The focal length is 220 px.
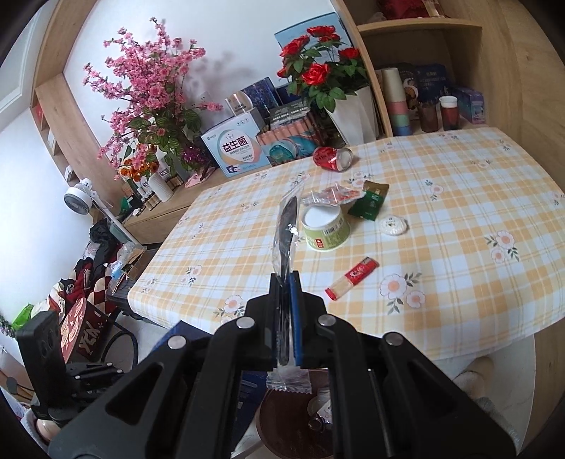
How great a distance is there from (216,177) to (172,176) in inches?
18.83

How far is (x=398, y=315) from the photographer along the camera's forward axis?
0.763 ft

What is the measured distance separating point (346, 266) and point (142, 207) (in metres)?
1.796

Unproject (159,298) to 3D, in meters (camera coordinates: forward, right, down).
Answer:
(0.473, -0.319, 0.184)

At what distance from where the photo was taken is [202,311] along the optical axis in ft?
1.250

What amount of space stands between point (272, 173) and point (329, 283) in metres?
0.487

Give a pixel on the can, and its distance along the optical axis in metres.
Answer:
(332,158), 0.519 metres

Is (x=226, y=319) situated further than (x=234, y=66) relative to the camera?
No

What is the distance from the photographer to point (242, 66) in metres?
0.830

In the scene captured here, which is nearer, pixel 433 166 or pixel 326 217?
pixel 326 217

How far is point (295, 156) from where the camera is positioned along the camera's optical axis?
2.378 ft

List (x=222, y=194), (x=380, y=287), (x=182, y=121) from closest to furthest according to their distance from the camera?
(x=380, y=287) < (x=222, y=194) < (x=182, y=121)

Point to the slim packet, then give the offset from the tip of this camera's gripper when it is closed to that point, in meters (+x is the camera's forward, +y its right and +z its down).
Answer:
[351, 277], offset (0.169, 0.098, 0.037)

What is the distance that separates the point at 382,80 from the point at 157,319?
907 millimetres

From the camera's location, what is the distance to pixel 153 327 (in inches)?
44.28

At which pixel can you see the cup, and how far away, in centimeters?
(327,230), 34.5 centimeters

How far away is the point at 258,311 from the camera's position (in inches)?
3.55

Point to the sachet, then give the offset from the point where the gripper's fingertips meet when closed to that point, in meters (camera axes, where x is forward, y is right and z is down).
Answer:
(369, 201), offset (0.262, 0.164, -0.084)

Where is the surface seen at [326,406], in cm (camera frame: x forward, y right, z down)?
(46.7, 12.7, 52.9)

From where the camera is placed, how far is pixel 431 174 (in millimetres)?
385

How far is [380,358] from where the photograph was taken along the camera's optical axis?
6.1 centimetres
